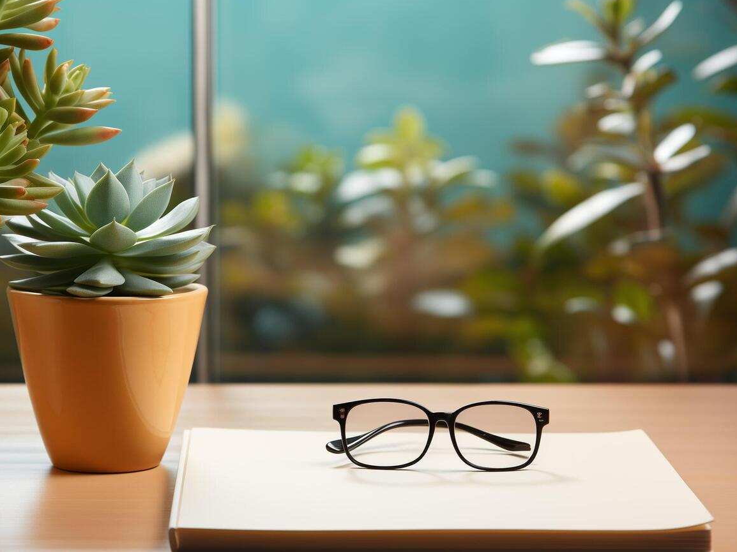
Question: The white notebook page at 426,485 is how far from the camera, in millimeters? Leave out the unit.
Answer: 840

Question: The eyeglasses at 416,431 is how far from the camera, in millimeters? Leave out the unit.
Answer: 1003

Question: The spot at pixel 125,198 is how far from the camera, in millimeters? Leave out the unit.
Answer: 898

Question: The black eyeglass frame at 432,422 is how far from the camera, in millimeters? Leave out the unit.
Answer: 904

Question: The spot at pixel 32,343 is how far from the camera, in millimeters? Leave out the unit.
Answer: 886

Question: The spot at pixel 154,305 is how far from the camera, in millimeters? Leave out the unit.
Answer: 868

